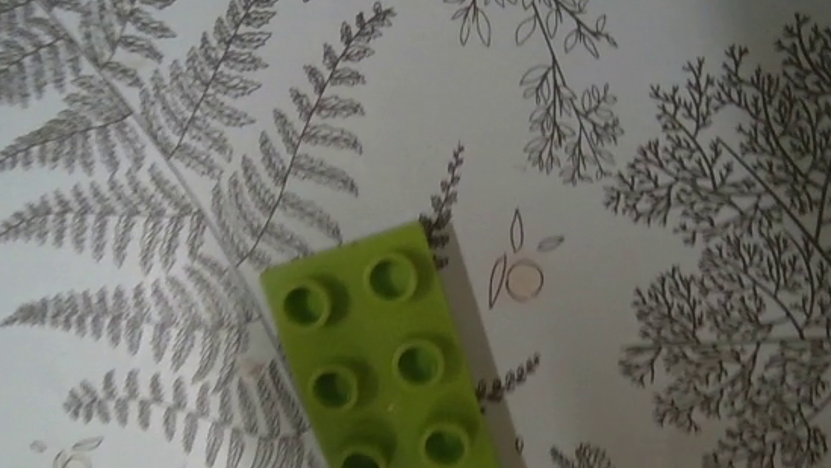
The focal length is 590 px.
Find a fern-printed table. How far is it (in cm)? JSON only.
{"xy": [678, 105], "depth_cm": 10.6}
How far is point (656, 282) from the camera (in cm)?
11.1
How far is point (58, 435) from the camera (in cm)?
12.9
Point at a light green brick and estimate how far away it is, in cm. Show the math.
Position in the image: (391, 394)
Edge pixels: (311, 428), (471, 376)
Size in the image = √((471 − 311)² + (428 − 376)²) = 168 px
True size ≈ 3.2 cm
Depth = focal length × true size / size in the image = 590 × 3.2 / 168 = 11.2 cm
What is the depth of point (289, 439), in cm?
12.4
